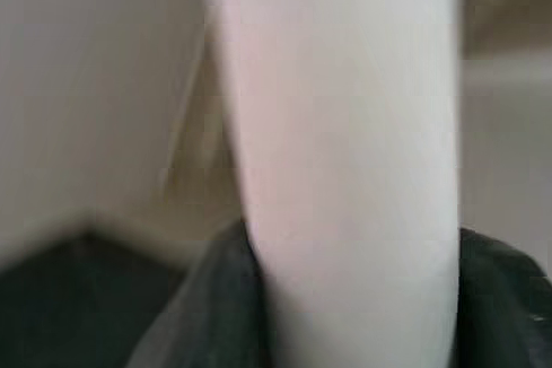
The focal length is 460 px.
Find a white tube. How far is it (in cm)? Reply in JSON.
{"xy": [339, 47], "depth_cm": 6.1}
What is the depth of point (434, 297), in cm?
7.1
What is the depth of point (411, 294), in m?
0.069
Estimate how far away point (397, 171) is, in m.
0.065
